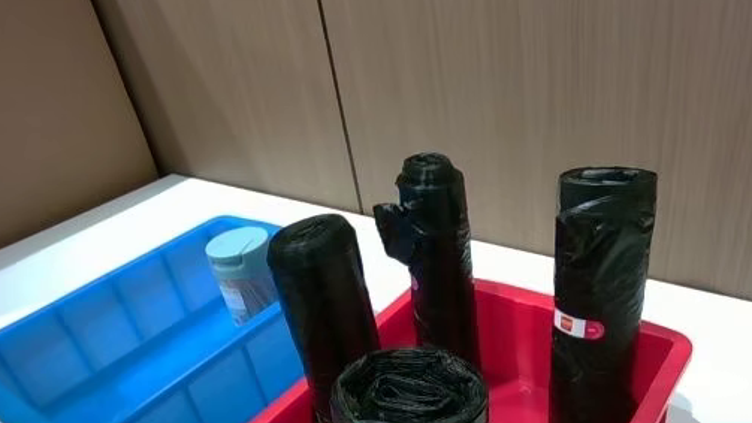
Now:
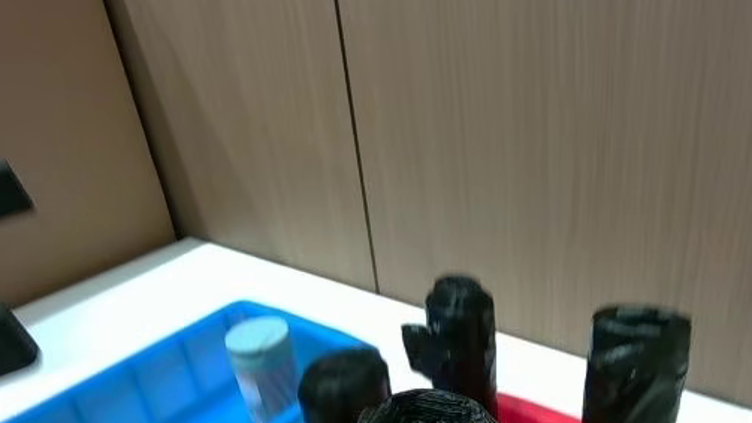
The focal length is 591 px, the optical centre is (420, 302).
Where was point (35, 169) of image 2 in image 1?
[7, 104]
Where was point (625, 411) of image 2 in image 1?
[593, 267]
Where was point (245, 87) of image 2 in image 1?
[215, 6]
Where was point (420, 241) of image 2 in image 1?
[400, 154]
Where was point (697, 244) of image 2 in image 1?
[673, 128]
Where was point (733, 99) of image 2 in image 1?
out of view
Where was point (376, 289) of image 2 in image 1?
[360, 210]
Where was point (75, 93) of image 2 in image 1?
[41, 23]
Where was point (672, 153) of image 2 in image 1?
[645, 33]
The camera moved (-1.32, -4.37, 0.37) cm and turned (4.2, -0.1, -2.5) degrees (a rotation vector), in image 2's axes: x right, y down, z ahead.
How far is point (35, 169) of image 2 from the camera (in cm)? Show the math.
Match in image 1: (7, 104)
Lens distortion: small
Corrected for the turn = (7, 104) rotated by (-4.2, 0.1, 2.5) degrees = (26, 134)
Shift in y = 134 − 169 = -35 px
Pixels from centre = 134 − 302 = -168 px
Depth = (focal length × move down − pixels from centre × move ahead) / shift = (591 × (-4.37) − (-168) × 0.37) / (-35) = (-2582.67 − (-62.16)) / (-35) = -2520.51 / (-35) = 72.0 cm
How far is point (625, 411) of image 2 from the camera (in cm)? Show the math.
Match in image 1: (593, 267)
Lens distortion: small
Corrected for the turn = (593, 267) rotated by (-4.2, 0.1, 2.5) degrees = (594, 318)
Shift in y = 318 − 411 = -93 px
Pixels from centre = 318 − 302 = 16 px
Depth = (focal length × move down − pixels from centre × move ahead) / shift = (591 × (-4.37) − 16 × 0.37) / (-93) = (-2582.67 − 5.92) / (-93) = -2588.59 / (-93) = 27.8 cm
